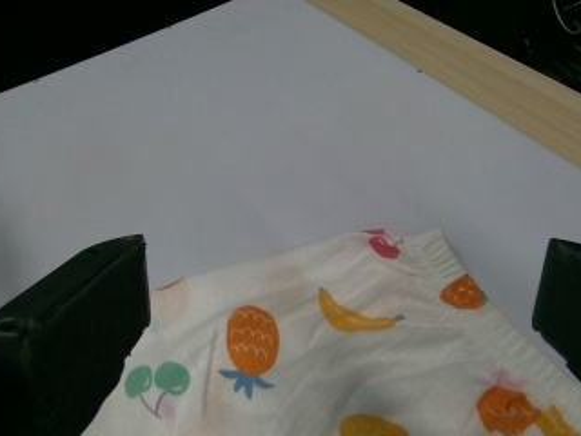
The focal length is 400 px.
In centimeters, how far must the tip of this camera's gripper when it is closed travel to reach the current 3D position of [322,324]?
9.1

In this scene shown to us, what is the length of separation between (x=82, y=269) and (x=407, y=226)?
185 millimetres

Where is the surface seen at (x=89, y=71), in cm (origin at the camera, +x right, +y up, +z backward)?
(-17.1, 12.5, -34.0)

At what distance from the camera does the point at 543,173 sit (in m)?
0.237

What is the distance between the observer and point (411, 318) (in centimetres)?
18.5

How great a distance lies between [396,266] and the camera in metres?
0.201

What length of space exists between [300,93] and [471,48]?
176 mm

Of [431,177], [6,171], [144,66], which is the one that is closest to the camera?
[431,177]

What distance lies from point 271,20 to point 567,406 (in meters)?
0.358

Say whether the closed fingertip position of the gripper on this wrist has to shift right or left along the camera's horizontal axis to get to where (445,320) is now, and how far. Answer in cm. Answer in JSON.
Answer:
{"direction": "right", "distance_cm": 6.1}

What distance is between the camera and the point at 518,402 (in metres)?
0.157

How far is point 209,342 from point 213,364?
0.011 metres

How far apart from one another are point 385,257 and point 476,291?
0.150 feet

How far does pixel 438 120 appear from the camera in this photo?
272 mm

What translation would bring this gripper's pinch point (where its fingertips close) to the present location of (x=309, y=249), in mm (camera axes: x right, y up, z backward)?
(-1, -11, -102)

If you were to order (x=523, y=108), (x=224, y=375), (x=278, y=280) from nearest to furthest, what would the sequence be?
1. (x=224, y=375)
2. (x=278, y=280)
3. (x=523, y=108)

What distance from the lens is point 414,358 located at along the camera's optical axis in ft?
0.570

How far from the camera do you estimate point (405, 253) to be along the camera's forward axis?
20.2cm

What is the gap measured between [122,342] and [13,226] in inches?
8.74

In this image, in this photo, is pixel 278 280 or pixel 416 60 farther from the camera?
pixel 416 60

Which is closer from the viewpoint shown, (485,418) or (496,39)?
(485,418)

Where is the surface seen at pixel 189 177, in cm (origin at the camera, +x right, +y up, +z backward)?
(-6.6, 2.7, -26.0)

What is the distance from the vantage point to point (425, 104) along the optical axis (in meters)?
0.283

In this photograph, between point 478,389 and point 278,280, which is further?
point 278,280

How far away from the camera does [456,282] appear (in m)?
0.188

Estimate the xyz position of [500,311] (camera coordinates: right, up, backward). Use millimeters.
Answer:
(97, -43, -179)

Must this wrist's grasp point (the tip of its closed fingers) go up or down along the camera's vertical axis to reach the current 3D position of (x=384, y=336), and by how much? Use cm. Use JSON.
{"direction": "down", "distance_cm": 4.9}
